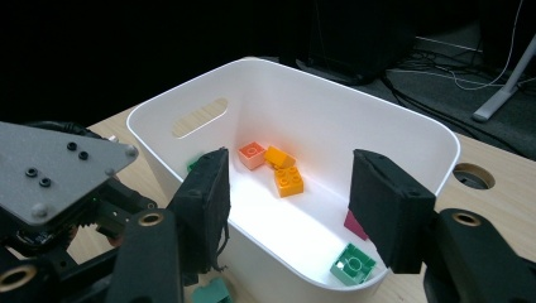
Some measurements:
What gripper opening do I need for the salmon-orange brick near 253,154 (meters)? Leave out the unit. Answer: 0.038
Would you say the green square brick near 353,264 or the salmon-orange brick near 253,154 is farther from the camera? Answer: salmon-orange brick
